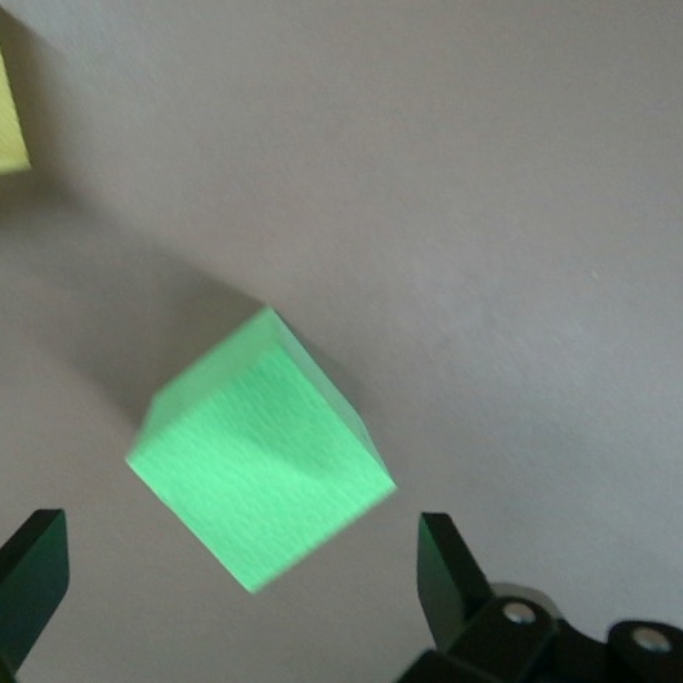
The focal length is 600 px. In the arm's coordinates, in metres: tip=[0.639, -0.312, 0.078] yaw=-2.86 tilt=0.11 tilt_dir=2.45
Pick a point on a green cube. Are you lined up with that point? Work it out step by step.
Green cube: at (258, 468)
Going straight down, the gripper lands at: (242, 508)
Offset right in the image ≈ 0.006 m
Offset up in the image ≈ 0.013 m
Image right, in the arm's axes = (cos(yaw), sin(yaw)) = (cos(-2.86), sin(-2.86)) = (-0.961, -0.278)
Image up, in the arm's axes = (-sin(yaw), cos(yaw)) = (0.278, -0.961)
Move = offset right · image right + offset up · image up = 0.006 · (-0.961, -0.278) + 0.013 · (0.278, -0.961) = (-0.002, -0.014) m
New position = tip + move = (0.639, -0.312) + (-0.002, -0.014) = (0.637, -0.326) m
Distance to move = √((-0.002)² + (-0.014)²) = 0.014 m
Lined up (within 0.02 m)? 0.014 < 0.02, so yes
